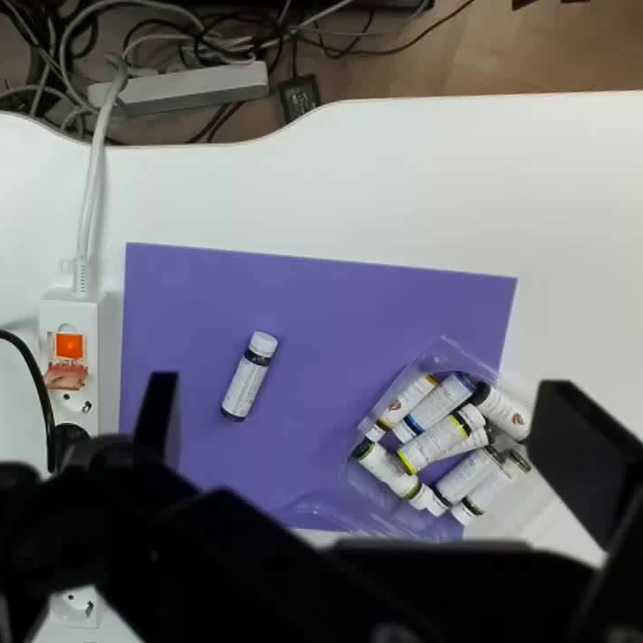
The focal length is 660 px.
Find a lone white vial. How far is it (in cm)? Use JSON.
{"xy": [246, 377], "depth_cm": 54.8}
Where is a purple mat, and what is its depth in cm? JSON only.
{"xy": [197, 286], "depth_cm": 54.9}
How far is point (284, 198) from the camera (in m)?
0.526
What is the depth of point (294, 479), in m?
0.598
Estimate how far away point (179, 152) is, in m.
0.518
